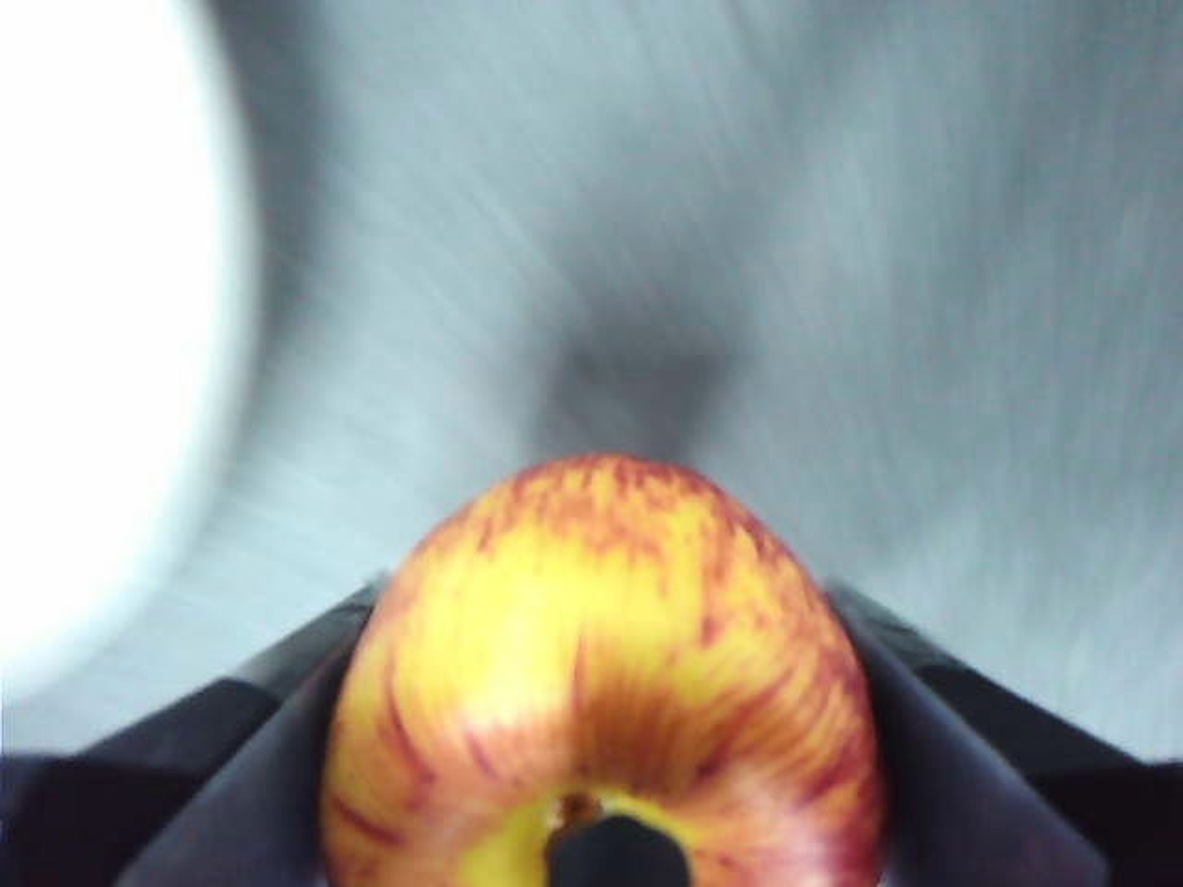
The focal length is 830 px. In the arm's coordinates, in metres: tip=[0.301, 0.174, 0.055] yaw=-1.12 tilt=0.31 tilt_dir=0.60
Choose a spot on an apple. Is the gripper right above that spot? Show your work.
Apple: at (601, 695)
Spot straight below the gripper: (605, 602)
Error right in the picture ~ 0.002 m
Error up in the picture ~ 0.005 m (measured parallel to the ground, though from here the point appears below the landing spot)
Picture right, in the arm's axes = (cos(yaw), sin(yaw)) = (cos(-1.12), sin(-1.12)) = (0.436, -0.900)
Picture up, in the arm's axes = (-sin(yaw), cos(yaw)) = (0.900, 0.436)
Move = error right * picture right + error up * picture up = 0.002 * (0.436, -0.900) + 0.005 * (0.900, 0.436) = (0.005, 0.000) m
Goal = tip + move = (0.301, 0.174) + (0.005, 0.000) = (0.306, 0.174) m
Distance to move = sqrt(0.005**2 + 0.000**2) = 0.005 m
Lined up (within 0.02 m)? 0.005 < 0.02, so yes
